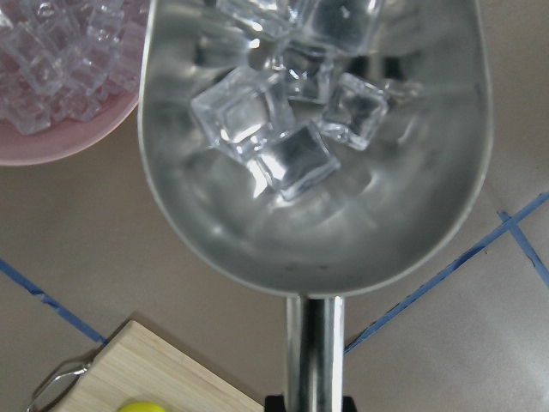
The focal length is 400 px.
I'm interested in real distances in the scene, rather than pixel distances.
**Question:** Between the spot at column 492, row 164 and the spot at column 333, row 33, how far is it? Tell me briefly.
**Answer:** My estimate is 0.322 m.

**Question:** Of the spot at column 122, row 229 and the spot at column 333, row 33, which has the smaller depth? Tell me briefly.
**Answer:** That's the spot at column 333, row 33.

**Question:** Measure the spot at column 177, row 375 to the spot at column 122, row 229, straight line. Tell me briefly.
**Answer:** Approximately 0.164 m.

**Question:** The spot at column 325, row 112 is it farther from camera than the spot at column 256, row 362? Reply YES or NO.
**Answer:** NO

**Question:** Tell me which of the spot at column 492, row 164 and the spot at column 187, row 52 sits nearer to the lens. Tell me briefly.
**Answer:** Closer: the spot at column 187, row 52

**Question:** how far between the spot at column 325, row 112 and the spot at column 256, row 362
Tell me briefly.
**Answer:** Somewhere around 0.365 m.

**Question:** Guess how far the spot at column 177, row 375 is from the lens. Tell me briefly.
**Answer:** Somewhere near 0.411 m.

